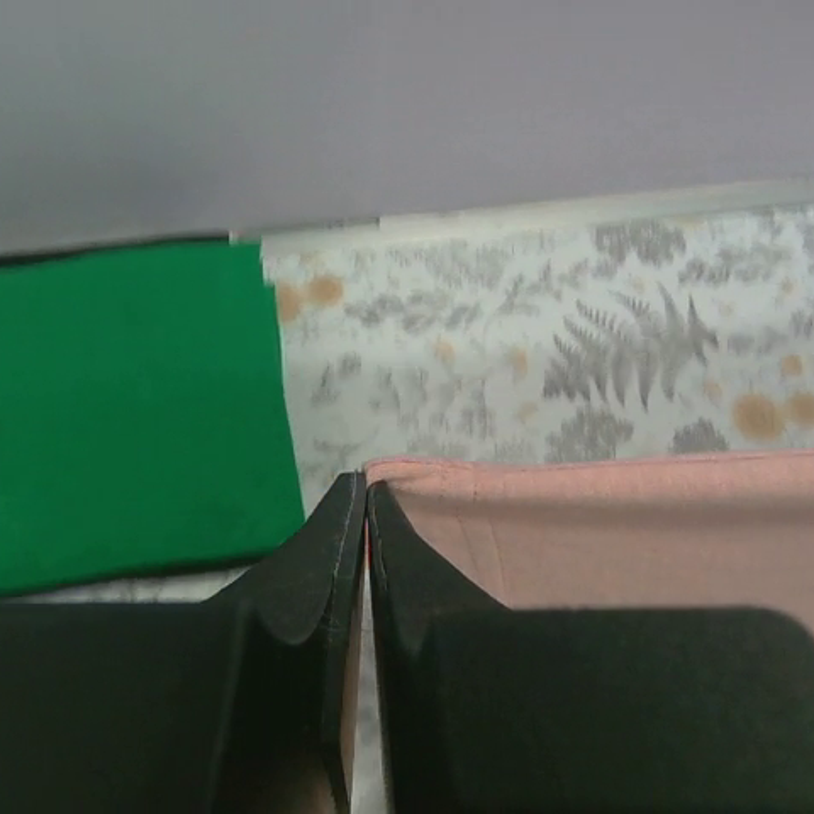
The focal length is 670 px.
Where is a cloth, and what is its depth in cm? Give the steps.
Position in the image: (89, 416)
Edges: (65, 256), (96, 577)
Size in pixels = √((96 − 65)² + (577 − 256)²) = 322 px
True size ≈ 20.9 cm
Distance from the camera = focal length × true size / size in pixels = 670 × 20.9 / 322 = 43.5 cm
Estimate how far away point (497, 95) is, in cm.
44.6
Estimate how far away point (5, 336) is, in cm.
41.5
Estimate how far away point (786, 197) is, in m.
0.578
